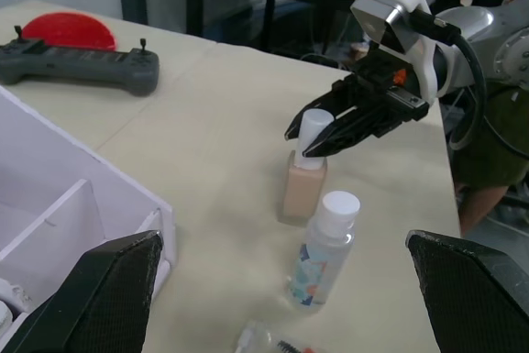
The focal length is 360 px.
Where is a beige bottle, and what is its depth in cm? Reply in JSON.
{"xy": [305, 171], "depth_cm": 31.2}
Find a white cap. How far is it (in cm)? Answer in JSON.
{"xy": [338, 208], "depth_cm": 22.4}
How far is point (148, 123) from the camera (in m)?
0.46
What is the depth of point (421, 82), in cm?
28.7
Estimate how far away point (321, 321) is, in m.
0.28
